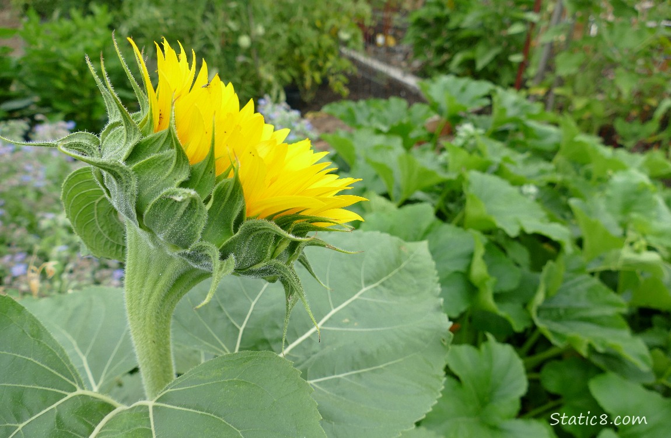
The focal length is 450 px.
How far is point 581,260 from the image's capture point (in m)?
1.29

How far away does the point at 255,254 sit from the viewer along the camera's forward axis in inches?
14.4

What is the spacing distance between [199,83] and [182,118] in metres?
0.03

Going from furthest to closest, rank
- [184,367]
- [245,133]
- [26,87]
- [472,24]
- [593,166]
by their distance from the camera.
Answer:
[472,24] > [26,87] > [593,166] > [184,367] > [245,133]

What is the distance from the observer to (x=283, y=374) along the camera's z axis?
41 cm

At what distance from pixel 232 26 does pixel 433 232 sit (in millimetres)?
2605

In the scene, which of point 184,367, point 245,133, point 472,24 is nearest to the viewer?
point 245,133

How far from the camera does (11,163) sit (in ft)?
5.24

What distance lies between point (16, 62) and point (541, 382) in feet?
9.51

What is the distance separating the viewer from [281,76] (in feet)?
11.6

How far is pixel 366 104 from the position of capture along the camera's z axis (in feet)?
7.28

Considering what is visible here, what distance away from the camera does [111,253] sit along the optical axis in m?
0.54

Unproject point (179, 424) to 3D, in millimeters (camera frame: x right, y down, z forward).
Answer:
(-133, 176, 386)

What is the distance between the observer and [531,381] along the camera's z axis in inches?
53.9

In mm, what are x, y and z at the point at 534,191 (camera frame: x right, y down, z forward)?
(650, -89, 1477)

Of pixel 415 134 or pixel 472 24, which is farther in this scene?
pixel 472 24

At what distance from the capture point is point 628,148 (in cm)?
285

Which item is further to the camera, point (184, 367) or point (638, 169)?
point (638, 169)

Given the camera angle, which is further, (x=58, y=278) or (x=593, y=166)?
(x=593, y=166)

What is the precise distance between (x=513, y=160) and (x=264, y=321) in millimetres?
1261

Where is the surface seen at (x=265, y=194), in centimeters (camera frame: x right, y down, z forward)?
(-6, -2, 38)

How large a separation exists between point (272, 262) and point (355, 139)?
1380 mm

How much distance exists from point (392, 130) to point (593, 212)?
0.82m
